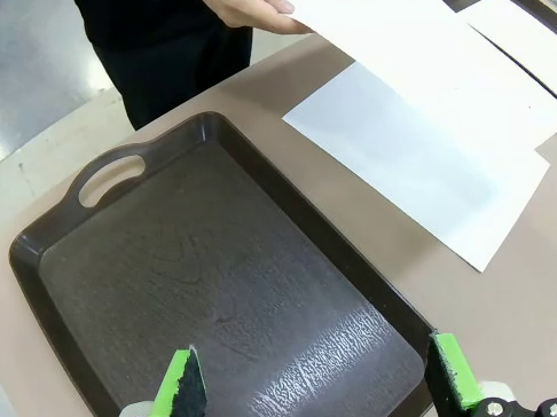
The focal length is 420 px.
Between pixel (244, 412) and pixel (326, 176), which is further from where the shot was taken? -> My answer is pixel (326, 176).
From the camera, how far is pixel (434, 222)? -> Roughly 44.1 cm from the viewpoint.
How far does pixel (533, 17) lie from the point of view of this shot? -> 66.6 cm, roughly.
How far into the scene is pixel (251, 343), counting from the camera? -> 37.0 cm, roughly.
